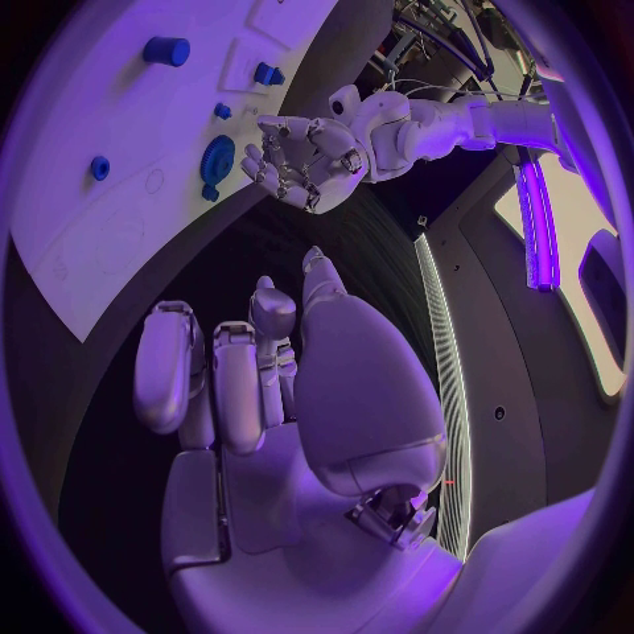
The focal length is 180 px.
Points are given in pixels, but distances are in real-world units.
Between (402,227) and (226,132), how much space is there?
321.4cm

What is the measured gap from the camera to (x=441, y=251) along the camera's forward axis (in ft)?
7.307

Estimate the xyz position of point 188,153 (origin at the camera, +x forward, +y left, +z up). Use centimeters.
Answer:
(14.3, 14.3, 15.0)

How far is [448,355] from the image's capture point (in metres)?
1.619

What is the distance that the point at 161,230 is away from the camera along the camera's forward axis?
0.172 metres

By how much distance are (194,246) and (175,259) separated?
5.6cm

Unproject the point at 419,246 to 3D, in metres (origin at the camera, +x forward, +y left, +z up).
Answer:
(2.701, -1.875, 0.978)

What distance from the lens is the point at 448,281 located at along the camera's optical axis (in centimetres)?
196.7

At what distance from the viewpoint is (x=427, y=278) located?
2.324m

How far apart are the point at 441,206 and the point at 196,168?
3.513 m

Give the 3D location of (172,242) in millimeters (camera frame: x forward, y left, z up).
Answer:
(213, 213, 90)

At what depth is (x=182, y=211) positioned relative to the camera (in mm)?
195

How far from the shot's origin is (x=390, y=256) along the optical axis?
178.3cm

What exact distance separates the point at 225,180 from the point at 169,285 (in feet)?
0.588

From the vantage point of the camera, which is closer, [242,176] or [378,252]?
[242,176]

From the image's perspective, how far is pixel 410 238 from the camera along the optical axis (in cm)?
283.9

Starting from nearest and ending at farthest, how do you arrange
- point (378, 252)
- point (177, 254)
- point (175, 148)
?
point (175, 148) → point (177, 254) → point (378, 252)

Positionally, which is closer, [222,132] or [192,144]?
[192,144]

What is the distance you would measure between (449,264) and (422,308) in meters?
0.799

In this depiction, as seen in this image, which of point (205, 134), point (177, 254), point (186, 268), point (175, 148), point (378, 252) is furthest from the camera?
point (378, 252)

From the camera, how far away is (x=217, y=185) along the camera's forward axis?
239 mm

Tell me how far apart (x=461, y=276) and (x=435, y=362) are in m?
1.001

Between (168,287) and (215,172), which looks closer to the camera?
(215,172)
